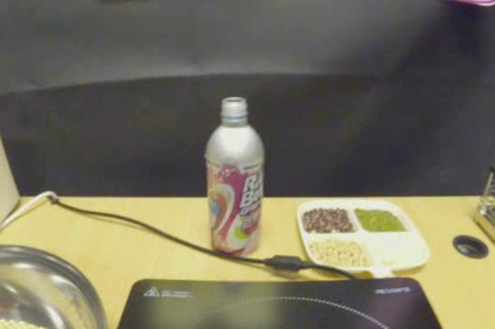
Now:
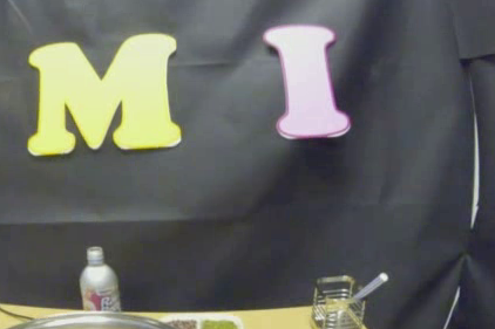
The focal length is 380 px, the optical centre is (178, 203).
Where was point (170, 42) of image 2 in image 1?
out of view
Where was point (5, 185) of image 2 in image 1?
[60, 38]
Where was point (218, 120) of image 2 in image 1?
out of view
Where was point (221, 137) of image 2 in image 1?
out of view
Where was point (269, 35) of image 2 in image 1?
out of view
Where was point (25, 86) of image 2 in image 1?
out of view
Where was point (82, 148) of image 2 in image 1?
out of view
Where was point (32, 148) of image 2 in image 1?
out of view
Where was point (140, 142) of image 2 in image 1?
out of view
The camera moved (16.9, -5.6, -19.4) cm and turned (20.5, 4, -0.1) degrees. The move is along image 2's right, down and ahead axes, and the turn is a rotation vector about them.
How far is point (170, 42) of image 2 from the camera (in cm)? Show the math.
Match in image 1: out of view, so can't triangulate
Depth ~ 81.7 cm
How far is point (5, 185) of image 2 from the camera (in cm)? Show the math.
Match in image 1: (60, 38)
Lens distortion: too large to triangulate
Depth ~ 84.6 cm
